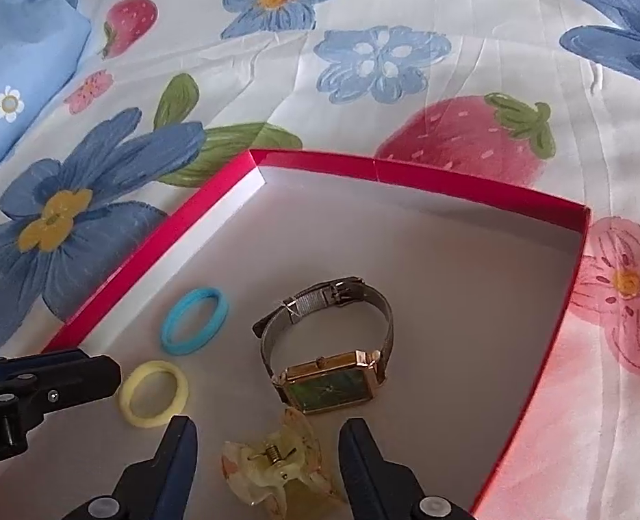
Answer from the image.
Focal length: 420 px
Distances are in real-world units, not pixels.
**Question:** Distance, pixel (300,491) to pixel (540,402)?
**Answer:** Approximately 0.093 metres.

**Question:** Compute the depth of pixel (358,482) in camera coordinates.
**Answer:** Approximately 0.087 metres.

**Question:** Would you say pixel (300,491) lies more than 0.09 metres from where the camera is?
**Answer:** Yes.

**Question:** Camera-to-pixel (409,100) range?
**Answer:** Approximately 0.294 metres.

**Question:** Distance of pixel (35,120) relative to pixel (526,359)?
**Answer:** Approximately 0.612 metres.

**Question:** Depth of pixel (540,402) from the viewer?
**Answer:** Approximately 0.135 metres.

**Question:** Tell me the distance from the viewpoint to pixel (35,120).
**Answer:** Approximately 0.465 metres.

